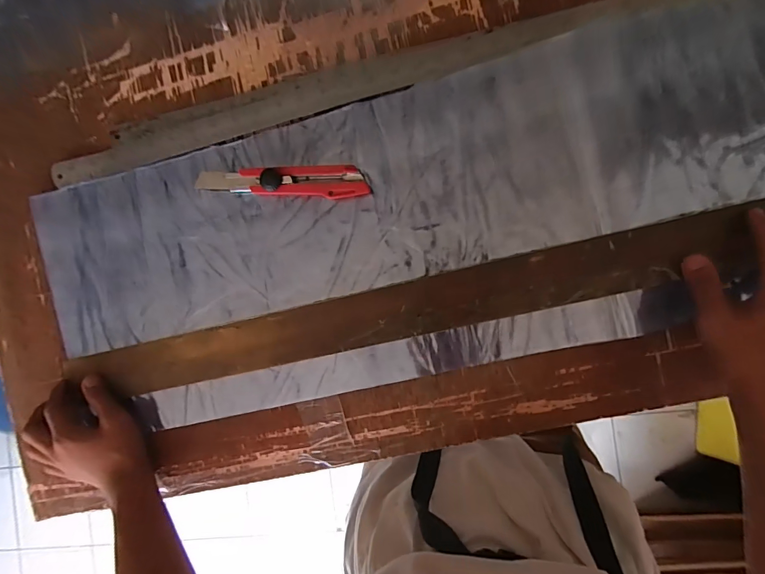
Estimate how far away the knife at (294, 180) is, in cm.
41.3
